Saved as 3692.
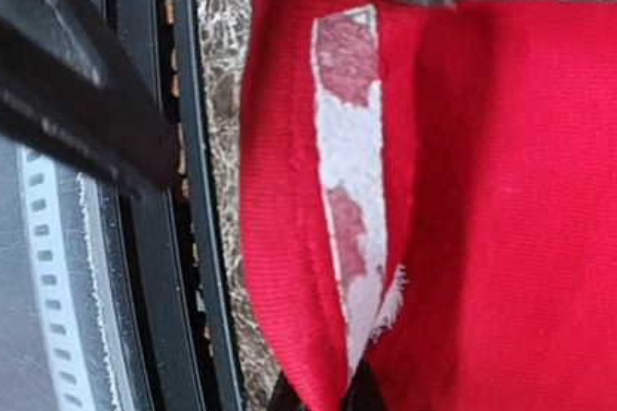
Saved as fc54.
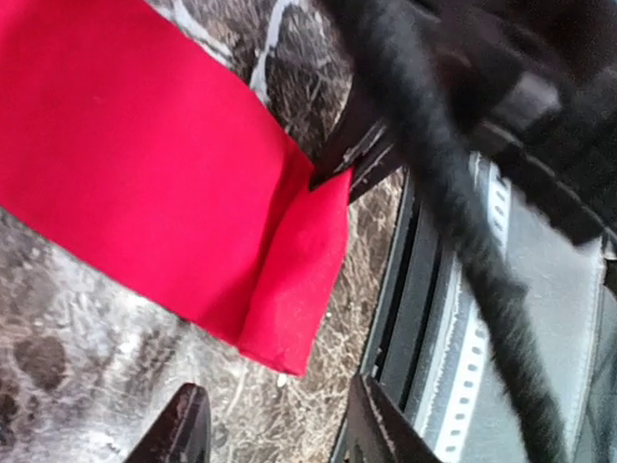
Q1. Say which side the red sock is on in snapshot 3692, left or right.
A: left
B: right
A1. B

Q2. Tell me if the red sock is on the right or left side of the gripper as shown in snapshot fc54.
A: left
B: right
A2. A

